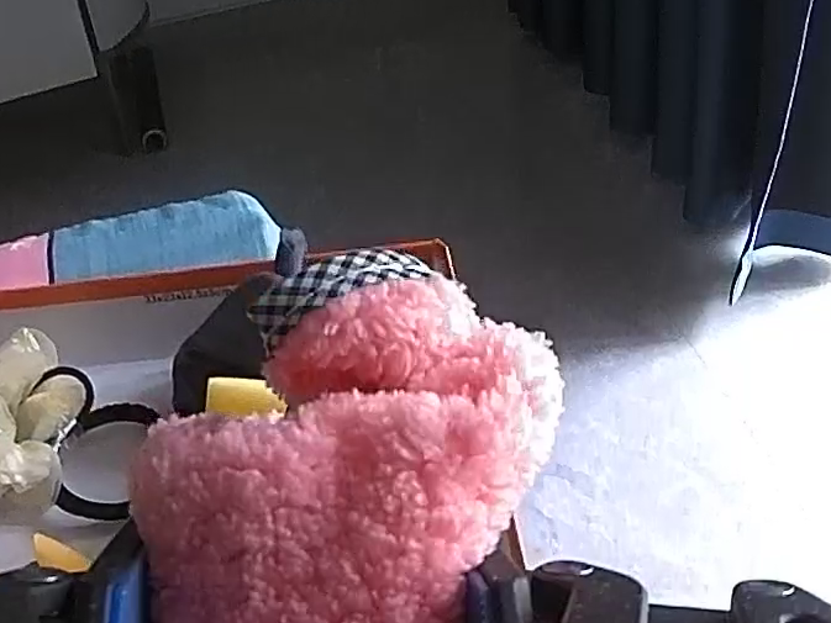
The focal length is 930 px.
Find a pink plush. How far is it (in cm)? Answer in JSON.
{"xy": [310, 540], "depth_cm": 10.9}
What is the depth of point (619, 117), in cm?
116.6
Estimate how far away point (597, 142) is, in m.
1.20
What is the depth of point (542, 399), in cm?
12.3
